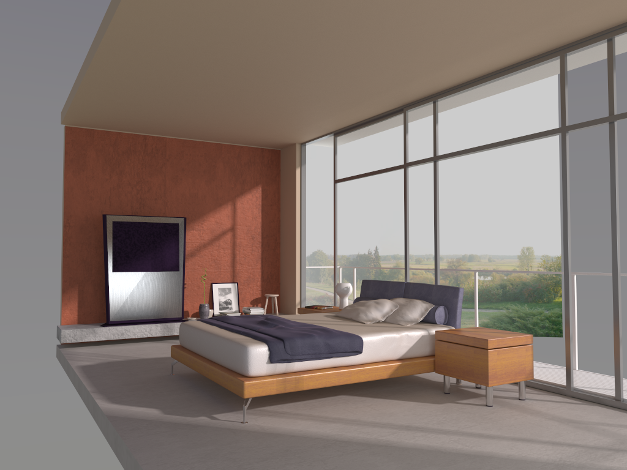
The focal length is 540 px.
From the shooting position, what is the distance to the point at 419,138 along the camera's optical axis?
83.9ft

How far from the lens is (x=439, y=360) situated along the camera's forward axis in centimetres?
494

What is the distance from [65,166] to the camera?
25.7ft

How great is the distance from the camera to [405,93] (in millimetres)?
6351

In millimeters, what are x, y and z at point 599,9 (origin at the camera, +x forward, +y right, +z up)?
(4205, 2212, 1747)

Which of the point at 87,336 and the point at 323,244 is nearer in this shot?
the point at 87,336

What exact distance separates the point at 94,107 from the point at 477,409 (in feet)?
18.8

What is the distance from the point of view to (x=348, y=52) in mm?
5085

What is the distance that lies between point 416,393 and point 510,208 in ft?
70.8

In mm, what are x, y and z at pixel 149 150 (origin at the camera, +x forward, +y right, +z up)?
(8462, -2562, 1312)

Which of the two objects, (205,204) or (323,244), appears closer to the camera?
(205,204)

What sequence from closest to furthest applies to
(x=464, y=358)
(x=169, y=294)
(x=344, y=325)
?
(x=464, y=358), (x=344, y=325), (x=169, y=294)

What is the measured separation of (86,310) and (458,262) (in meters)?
19.8

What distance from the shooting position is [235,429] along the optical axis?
3.90 meters

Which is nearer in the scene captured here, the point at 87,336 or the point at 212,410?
the point at 212,410

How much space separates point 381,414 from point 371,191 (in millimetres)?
21948

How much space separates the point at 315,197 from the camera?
2625 centimetres

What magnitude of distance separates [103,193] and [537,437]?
6.70m

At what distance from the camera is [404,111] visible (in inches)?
270

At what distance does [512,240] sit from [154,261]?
66.3 feet

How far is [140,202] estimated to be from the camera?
836cm

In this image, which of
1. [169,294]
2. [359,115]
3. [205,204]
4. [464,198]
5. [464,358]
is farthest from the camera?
[464,198]

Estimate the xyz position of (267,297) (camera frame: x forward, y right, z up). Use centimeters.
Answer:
(913, -78, -105)
